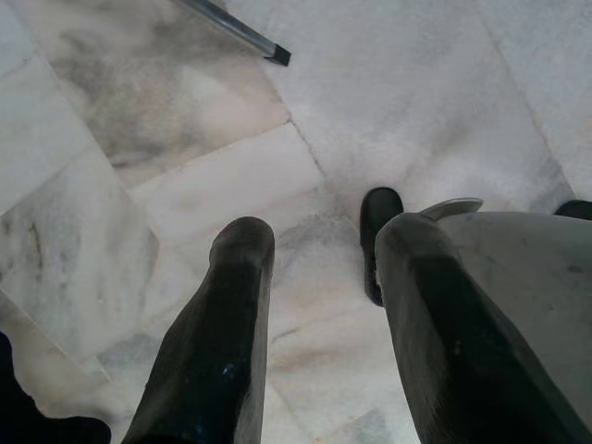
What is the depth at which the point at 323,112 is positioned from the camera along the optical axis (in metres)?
0.575

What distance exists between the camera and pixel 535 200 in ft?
1.879

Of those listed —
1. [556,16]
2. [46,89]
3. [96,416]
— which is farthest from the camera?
[96,416]

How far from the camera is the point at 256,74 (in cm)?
57.3

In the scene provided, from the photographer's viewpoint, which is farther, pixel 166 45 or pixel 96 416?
pixel 96 416

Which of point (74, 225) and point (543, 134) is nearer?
point (543, 134)

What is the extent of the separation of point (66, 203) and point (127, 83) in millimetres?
233

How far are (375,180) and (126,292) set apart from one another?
1.530 feet

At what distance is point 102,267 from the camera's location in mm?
649

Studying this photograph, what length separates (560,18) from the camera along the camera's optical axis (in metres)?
0.535

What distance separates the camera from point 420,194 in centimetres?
58.2

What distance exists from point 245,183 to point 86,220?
0.948 ft

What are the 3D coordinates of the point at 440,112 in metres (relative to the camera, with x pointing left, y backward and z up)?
(-0.217, -0.563, 0.169)

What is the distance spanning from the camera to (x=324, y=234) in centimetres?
60.4

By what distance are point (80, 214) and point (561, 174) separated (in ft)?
2.566

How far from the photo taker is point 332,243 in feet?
1.986

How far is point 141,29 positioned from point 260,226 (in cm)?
61.7

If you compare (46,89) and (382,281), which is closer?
(382,281)

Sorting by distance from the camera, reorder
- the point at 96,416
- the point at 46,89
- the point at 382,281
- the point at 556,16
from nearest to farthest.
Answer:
the point at 382,281 → the point at 556,16 → the point at 46,89 → the point at 96,416

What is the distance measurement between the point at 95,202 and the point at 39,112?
0.175 metres

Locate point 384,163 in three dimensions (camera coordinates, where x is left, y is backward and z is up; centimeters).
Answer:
(-13.5, -58.0, 9.4)

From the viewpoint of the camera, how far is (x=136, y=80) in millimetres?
593

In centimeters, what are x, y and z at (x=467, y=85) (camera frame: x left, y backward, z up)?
(-25.5, -55.5, 20.7)
